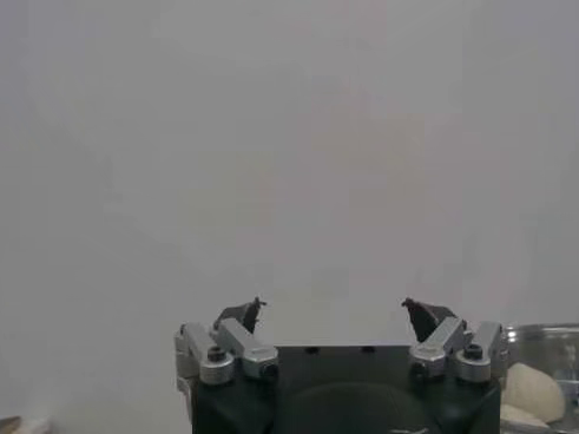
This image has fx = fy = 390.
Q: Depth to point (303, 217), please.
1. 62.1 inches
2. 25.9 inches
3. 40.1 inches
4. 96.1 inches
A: 2
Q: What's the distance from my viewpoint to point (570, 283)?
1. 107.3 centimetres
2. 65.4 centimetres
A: 2
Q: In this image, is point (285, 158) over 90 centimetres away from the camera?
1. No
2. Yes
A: 1
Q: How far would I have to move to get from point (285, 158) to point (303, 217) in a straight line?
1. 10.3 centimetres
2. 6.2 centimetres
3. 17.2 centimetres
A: 1
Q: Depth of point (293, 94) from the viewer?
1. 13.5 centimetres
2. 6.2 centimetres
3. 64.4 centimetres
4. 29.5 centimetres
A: 3
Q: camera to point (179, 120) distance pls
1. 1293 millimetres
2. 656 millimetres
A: 2
